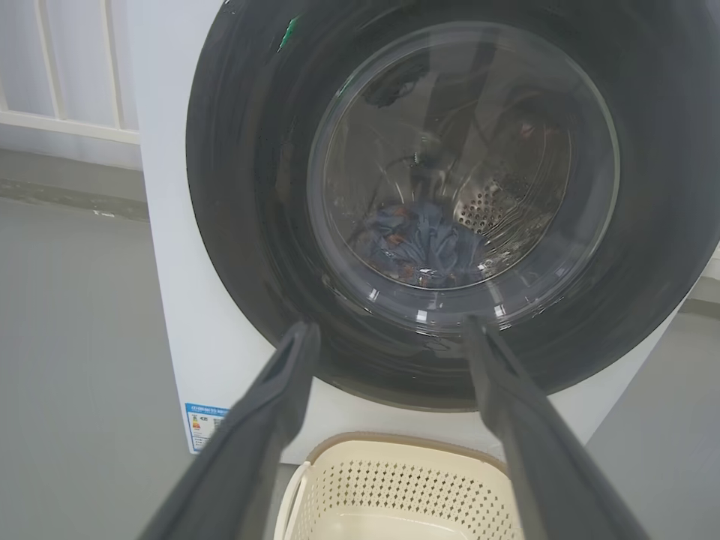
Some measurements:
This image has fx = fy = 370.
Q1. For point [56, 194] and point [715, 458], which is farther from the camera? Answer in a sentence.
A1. Point [56, 194] sits farther back.

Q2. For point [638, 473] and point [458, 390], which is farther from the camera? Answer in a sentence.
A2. Point [638, 473] sits farther back.

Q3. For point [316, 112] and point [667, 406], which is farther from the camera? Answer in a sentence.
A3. Point [667, 406] sits farther back.

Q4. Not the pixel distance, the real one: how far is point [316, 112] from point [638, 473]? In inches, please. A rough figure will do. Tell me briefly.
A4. About 31 inches apart.

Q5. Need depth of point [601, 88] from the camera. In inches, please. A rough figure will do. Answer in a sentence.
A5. The depth is 10 inches.

